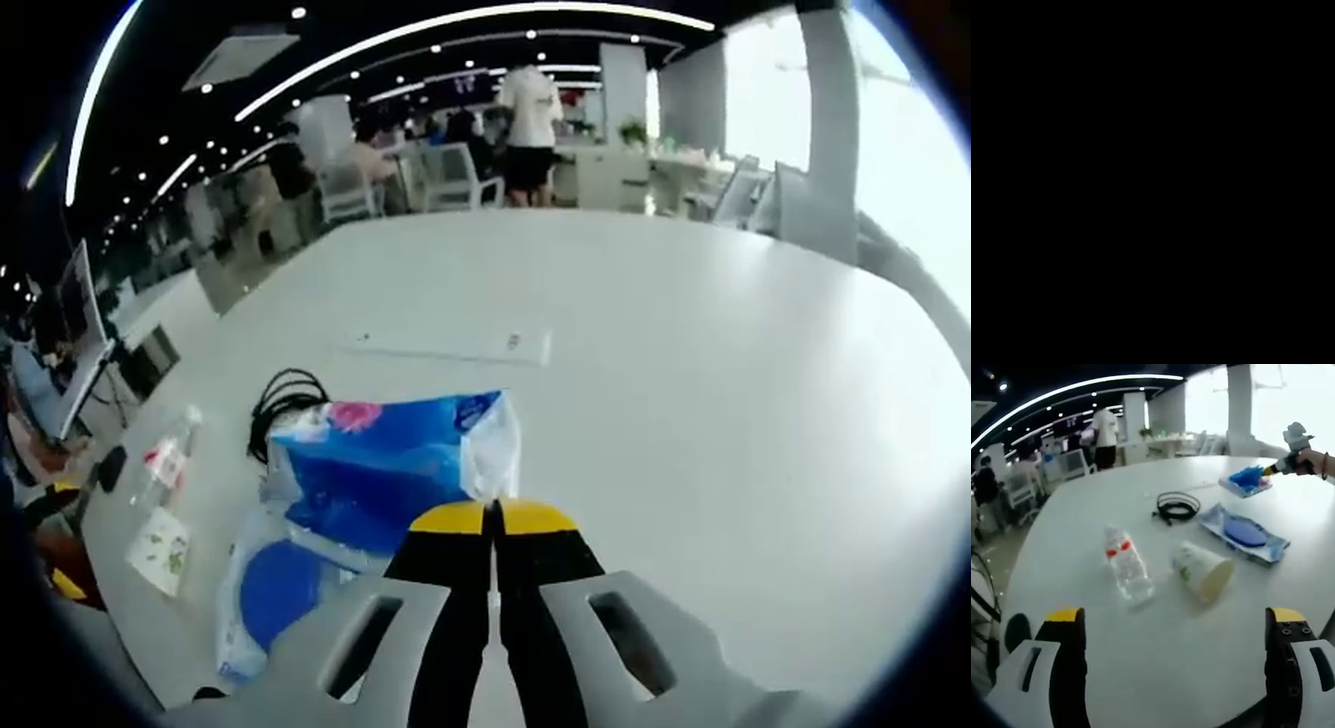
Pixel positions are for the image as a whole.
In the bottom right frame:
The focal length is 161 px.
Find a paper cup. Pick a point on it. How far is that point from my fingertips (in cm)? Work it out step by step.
Where the fingertips would meet: at (1170, 604), depth ≈ 12.4 cm
Paper cup: at (1203, 571), depth ≈ 19.9 cm
Ahead = object depth − fingertip depth = 19.9 − 12.4 = 7.5 cm
Right of the fingertips ≈ 4.0 cm
Down from the fingertips ≈ -1.4 cm
Distance = √(ahead² + right² + down²) = √(7.5² + 4.0² + (-1.4)²) = 8.6 cm
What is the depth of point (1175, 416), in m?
3.821
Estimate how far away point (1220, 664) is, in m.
0.150
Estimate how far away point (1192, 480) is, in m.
0.640
